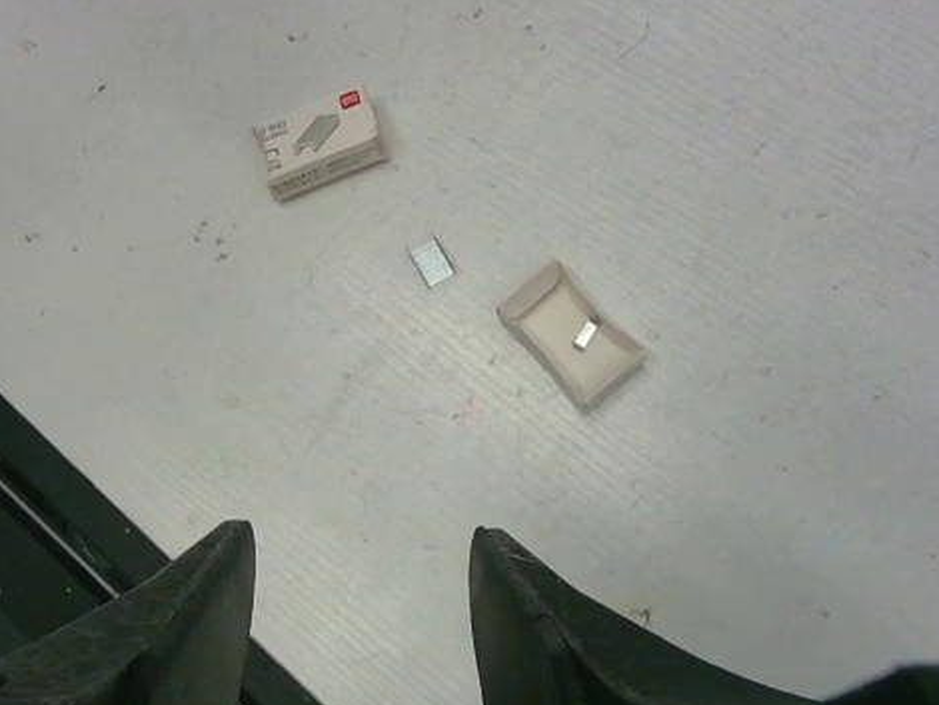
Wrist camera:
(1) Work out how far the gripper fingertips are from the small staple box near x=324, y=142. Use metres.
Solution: The gap from the gripper tips to the small staple box near x=324, y=142 is around 0.228 m.
